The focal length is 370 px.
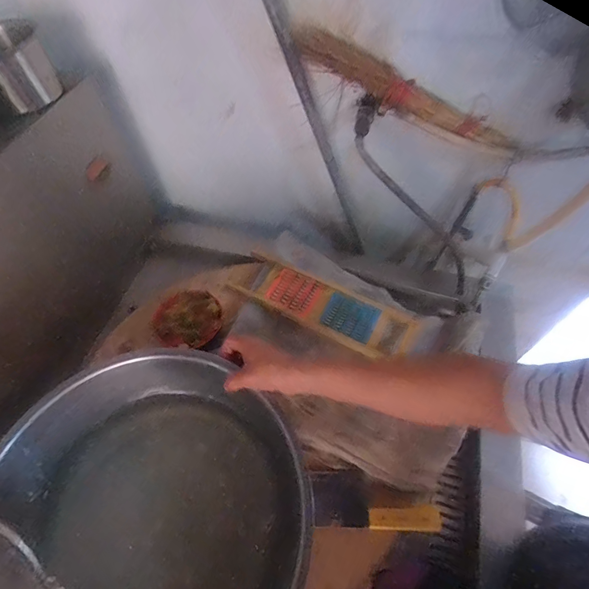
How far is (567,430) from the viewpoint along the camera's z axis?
1.017ft

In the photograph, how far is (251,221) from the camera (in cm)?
92.3

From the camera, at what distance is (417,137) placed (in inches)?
24.29

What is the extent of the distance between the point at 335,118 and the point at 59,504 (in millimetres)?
699

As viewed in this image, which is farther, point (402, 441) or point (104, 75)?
point (104, 75)

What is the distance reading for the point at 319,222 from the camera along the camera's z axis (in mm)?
852

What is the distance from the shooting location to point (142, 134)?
2.590 feet

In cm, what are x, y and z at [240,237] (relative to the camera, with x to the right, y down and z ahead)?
(-13.8, -14.7, 95.7)

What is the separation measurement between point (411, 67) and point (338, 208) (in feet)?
0.922

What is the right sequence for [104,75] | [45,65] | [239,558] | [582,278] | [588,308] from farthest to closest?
1. [588,308]
2. [582,278]
3. [104,75]
4. [45,65]
5. [239,558]

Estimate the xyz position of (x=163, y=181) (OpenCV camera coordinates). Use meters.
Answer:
(-0.309, -0.265, 0.878)

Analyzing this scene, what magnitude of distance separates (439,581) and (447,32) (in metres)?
0.717

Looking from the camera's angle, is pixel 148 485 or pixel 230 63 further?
pixel 230 63

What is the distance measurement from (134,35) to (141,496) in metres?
0.729

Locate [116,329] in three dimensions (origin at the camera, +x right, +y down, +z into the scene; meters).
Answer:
(-0.332, 0.065, 0.695)

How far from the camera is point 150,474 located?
0.528 metres

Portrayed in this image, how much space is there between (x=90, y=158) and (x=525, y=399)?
808mm

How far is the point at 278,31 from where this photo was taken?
1.683ft

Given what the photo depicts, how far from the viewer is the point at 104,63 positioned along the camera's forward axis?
0.678 meters

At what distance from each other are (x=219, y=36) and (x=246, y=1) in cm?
9.1

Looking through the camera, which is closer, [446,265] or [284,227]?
[446,265]

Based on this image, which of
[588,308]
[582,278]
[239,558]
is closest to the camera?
[239,558]

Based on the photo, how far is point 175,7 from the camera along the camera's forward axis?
573 millimetres
